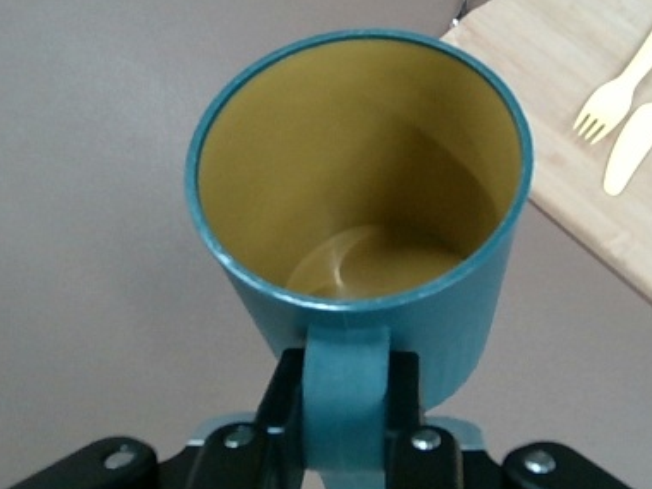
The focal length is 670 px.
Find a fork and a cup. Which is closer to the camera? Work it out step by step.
Fork: at (608, 105), depth ≈ 45.5 cm
Cup: at (359, 170), depth ≈ 21.6 cm
Depths: 21.6 < 45.5
Closer to the camera: cup
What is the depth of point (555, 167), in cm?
44.2
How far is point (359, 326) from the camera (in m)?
0.14
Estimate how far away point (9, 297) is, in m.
0.42
